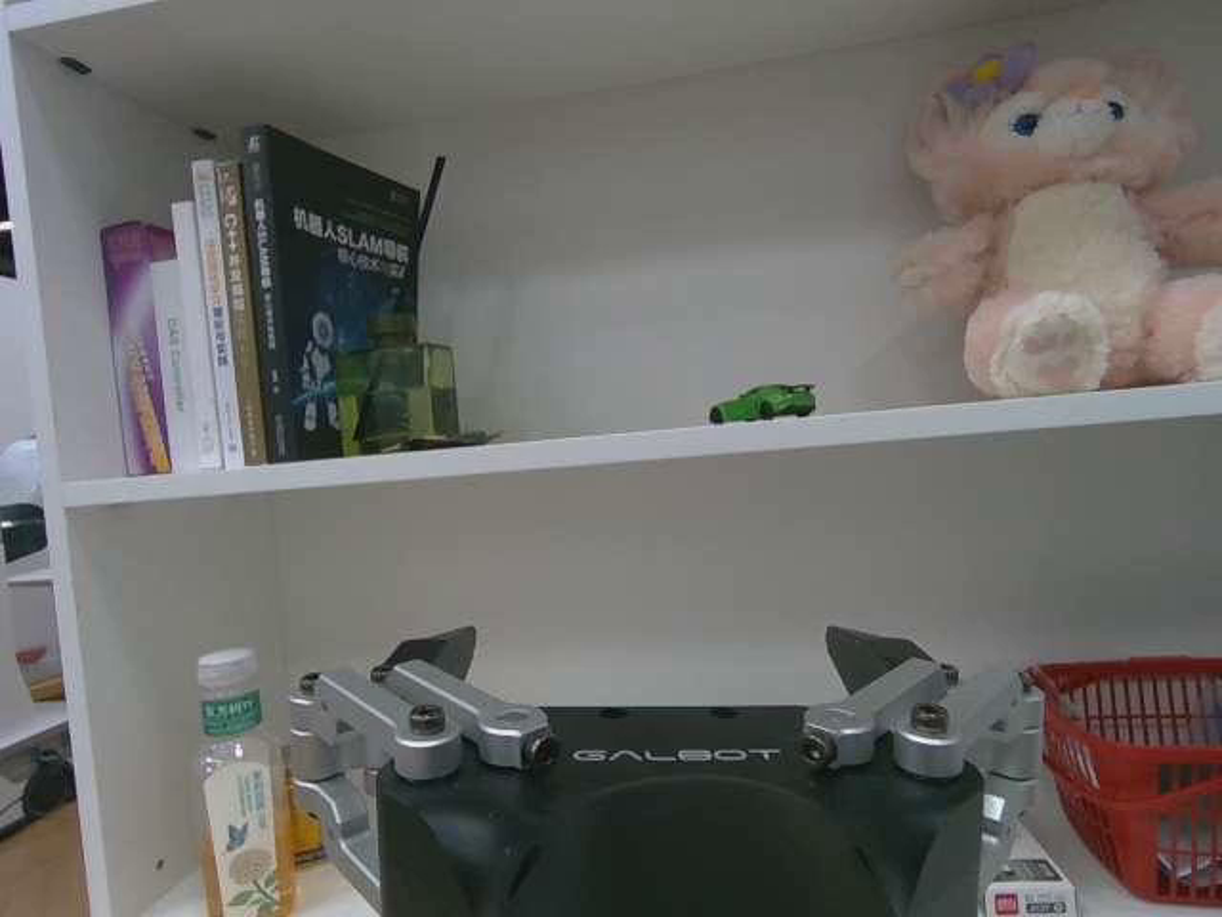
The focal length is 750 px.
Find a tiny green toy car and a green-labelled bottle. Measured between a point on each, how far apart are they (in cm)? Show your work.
Tiny green toy car: at (764, 405), depth ≈ 50.1 cm
Green-labelled bottle: at (239, 784), depth ≈ 55.0 cm
Offset across the image ≈ 46.7 cm
Depth offset = 55.0 - 50.1 = 4.9 cm
Straight-line distance = √(offset across the image² + depth offset²) = √(46.7² + 4.9²) = 47.0 cm
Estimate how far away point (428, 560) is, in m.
0.758
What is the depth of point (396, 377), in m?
0.619
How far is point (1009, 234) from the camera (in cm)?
54.0
